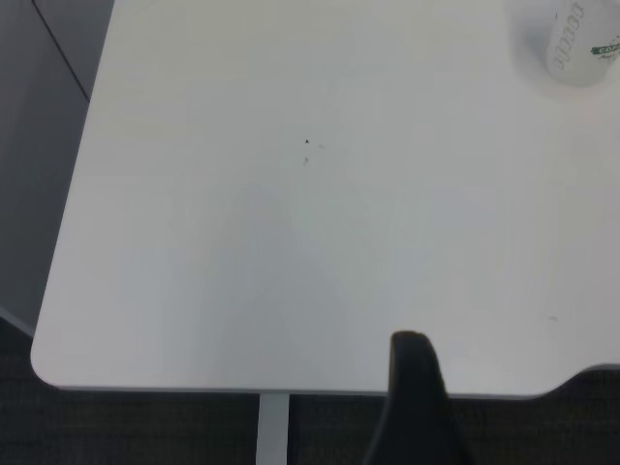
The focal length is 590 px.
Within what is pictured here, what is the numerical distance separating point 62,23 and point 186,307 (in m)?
0.682

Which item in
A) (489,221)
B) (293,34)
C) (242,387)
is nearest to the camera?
(242,387)

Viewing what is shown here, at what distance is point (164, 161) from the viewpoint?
55.1 centimetres

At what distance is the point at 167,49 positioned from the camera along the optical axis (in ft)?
2.004

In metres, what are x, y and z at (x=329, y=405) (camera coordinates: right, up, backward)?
(0.028, -0.352, -1.263)

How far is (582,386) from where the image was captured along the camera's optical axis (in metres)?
1.265

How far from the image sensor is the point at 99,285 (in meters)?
0.497

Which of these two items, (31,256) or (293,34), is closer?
(293,34)

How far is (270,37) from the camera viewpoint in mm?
615

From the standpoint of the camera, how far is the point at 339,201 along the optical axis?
52.6 centimetres

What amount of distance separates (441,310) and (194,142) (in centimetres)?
27.3

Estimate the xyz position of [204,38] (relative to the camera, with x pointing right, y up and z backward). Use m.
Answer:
(-0.115, 0.208, -0.617)

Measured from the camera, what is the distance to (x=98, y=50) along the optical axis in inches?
42.05

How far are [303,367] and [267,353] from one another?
0.031 m

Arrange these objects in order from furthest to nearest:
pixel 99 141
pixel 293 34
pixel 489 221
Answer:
pixel 293 34 → pixel 99 141 → pixel 489 221

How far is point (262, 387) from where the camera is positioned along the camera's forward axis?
456 millimetres

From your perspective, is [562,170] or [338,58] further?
[338,58]

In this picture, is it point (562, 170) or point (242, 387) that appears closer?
point (242, 387)

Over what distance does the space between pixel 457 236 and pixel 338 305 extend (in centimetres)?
12.0

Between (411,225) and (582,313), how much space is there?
0.499 feet

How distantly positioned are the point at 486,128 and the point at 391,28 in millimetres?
152

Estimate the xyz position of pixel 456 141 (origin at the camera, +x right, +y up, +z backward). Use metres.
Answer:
(0.130, 0.091, -0.551)

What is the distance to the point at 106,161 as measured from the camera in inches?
21.74
